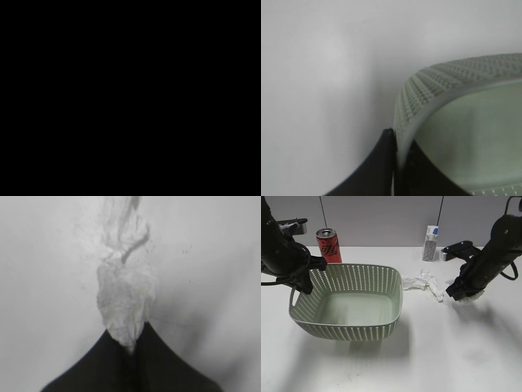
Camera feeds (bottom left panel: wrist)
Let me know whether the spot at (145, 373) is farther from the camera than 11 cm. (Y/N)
N.

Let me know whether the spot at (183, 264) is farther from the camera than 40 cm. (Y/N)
N.

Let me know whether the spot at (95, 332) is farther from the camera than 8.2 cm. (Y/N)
Y.

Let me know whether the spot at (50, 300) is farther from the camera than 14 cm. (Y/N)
Y.

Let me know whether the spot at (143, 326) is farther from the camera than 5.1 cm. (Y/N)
Y.

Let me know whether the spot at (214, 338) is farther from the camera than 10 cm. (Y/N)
Y.

